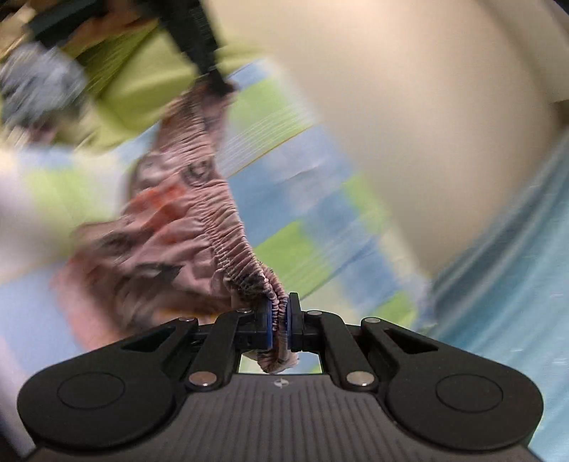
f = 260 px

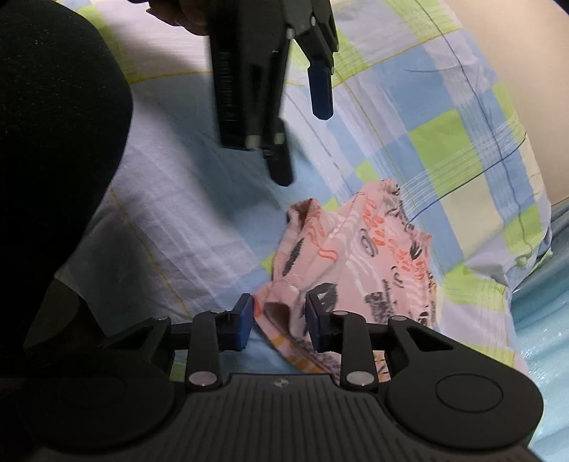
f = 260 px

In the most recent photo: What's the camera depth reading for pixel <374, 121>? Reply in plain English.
From the lens, pixel <374, 121> is about 52.2 cm away.
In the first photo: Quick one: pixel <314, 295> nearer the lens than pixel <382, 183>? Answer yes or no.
yes
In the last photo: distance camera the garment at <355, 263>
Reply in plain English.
From where the picture was taken, the garment at <355, 263> is about 23.5 cm away.
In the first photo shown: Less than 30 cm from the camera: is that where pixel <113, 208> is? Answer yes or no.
no
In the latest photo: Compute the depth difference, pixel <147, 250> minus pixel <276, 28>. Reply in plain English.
How much farther pixel <147, 250> is than pixel <276, 28> from the camera: 3.8 cm.
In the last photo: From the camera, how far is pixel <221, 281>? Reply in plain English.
Pixel <221, 281> is at a depth of 15.1 cm.
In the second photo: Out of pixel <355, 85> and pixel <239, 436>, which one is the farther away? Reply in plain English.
Depth comparison of pixel <355, 85> and pixel <239, 436>: the farther is pixel <355, 85>.
